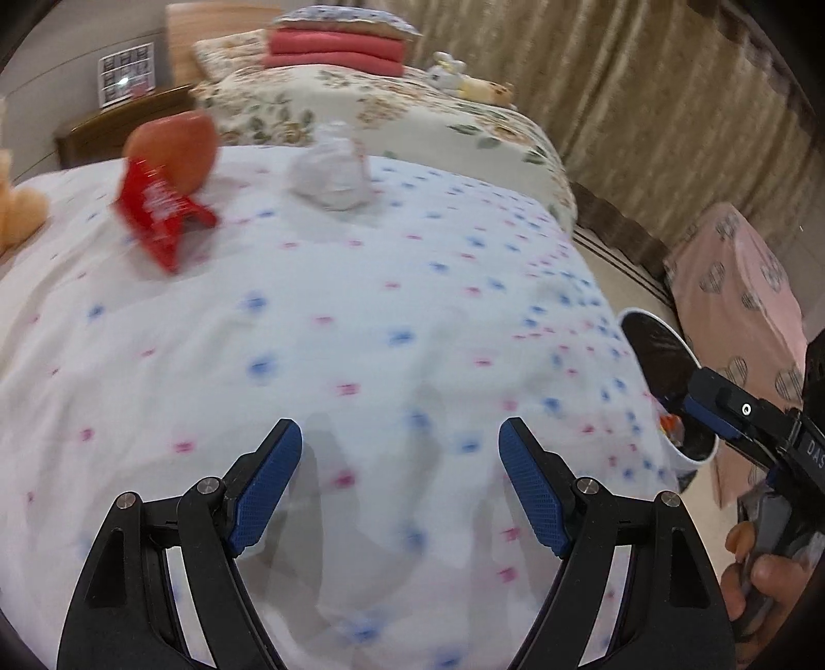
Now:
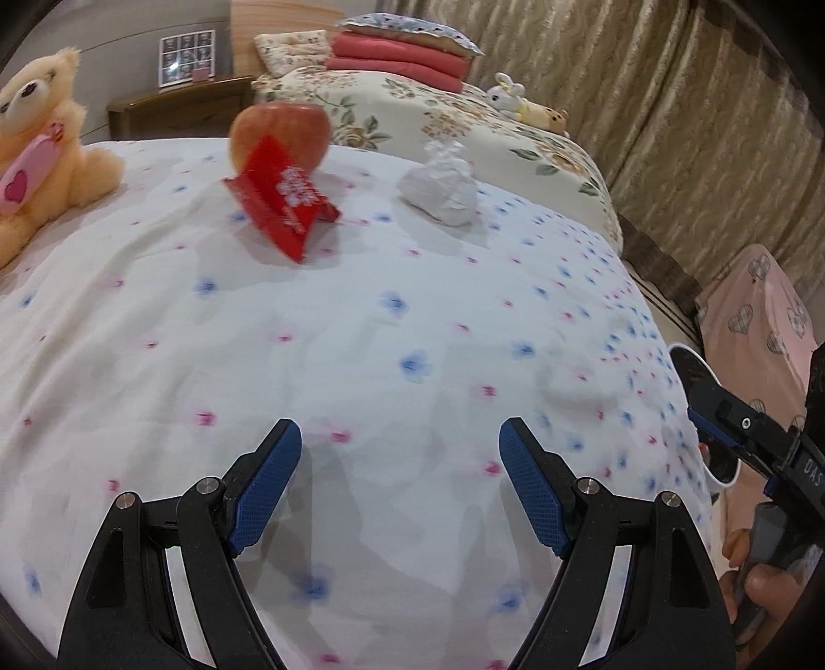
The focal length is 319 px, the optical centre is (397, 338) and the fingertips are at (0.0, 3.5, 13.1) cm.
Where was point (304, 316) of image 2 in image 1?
[167, 328]
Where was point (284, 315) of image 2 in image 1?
[151, 330]
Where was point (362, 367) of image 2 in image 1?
[211, 374]
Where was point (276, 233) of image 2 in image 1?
[154, 249]
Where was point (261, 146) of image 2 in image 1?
[132, 166]
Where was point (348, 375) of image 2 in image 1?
[197, 384]
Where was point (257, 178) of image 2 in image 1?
[129, 199]
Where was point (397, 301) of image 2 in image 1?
[258, 300]
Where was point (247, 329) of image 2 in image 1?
[121, 347]
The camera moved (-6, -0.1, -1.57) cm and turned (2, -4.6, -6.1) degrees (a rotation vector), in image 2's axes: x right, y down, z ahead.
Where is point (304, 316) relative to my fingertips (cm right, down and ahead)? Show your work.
In image 1: (167, 328)
Lens distortion: too large to triangulate
Depth by eye ≈ 16.1 cm
Right of the camera = (x − centre x) × depth ÷ focal length = (304 − 397) × 16.1 ÷ 319 = -4.7 cm
Down from the camera = (y − centre y) × depth ÷ focal length = (316 − 338) × 16.1 ÷ 319 = -1.1 cm
Offset = (right, down, depth) − fingertips = (-4.7, -1.1, 16.1) − (0.0, 3.5, 13.1) = (-4.7, -4.6, 3.0) cm
Would closing now pinch that exact spot? no
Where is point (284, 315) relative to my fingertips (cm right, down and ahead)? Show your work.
In image 1: (151, 330)
Lens distortion: too large to triangulate
Depth by eye ≈ 15.9 cm
Right of the camera ≈ -5.9 cm
Down from the camera ≈ -1.2 cm
Offset = (right, down, depth) − fingertips = (-5.9, -1.2, 15.9) − (0.0, 3.5, 13.1) = (-5.9, -4.7, 2.8) cm
Would closing now pinch that exact spot? no
